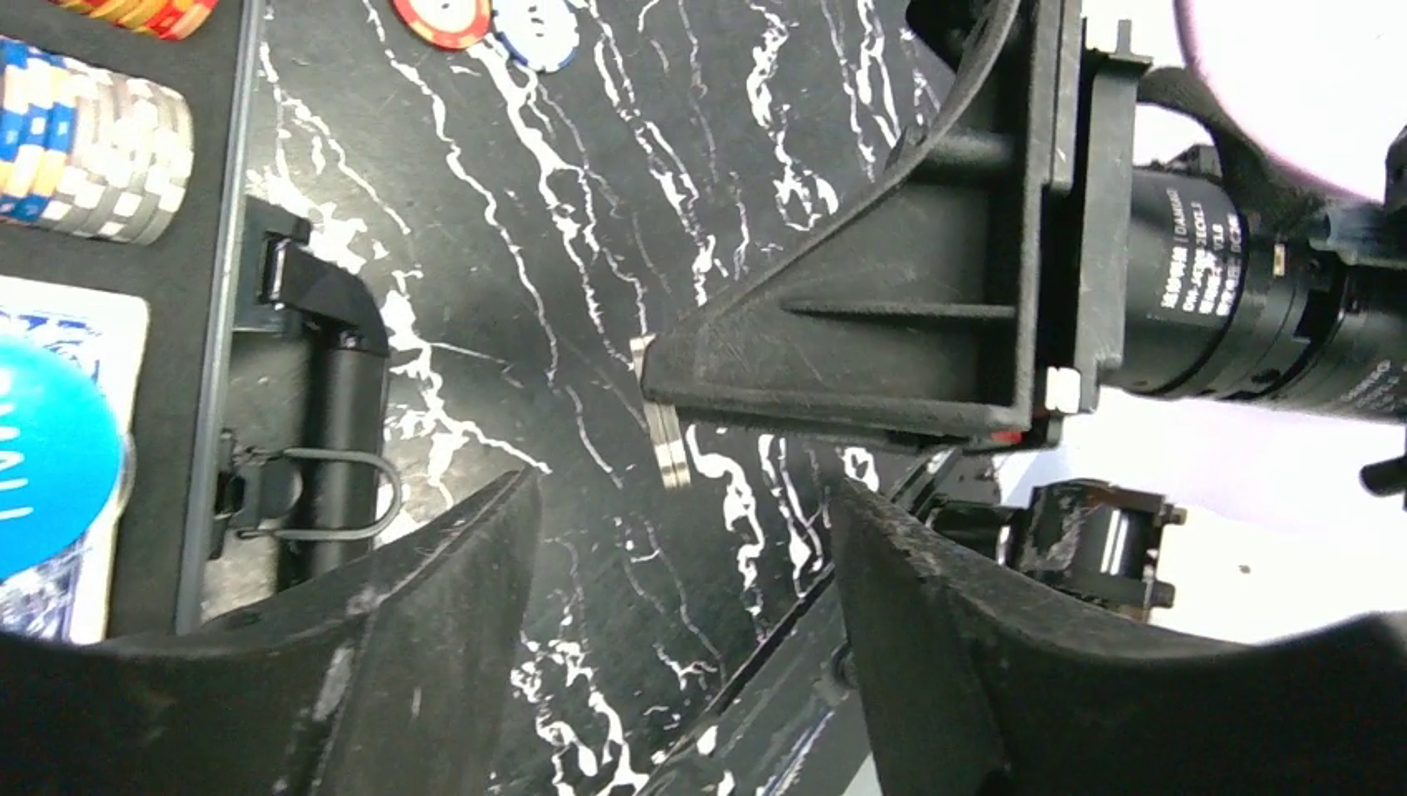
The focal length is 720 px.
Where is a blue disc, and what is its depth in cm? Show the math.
Position in the image: (60, 440)
Endpoints: (62, 357), (62, 551)
Apparent size = 551 - 357 = 194 px
Physical size ≈ 4.0 cm
Depth = focal length × physical size / apparent size = 720 × 4.0 / 194 = 14.8 cm
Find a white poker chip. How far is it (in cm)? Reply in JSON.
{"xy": [535, 45], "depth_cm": 29.9}
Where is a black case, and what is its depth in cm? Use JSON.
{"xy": [173, 272], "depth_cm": 17.5}
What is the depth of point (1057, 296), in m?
0.159
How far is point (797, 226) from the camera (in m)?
0.418
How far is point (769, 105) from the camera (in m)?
0.402
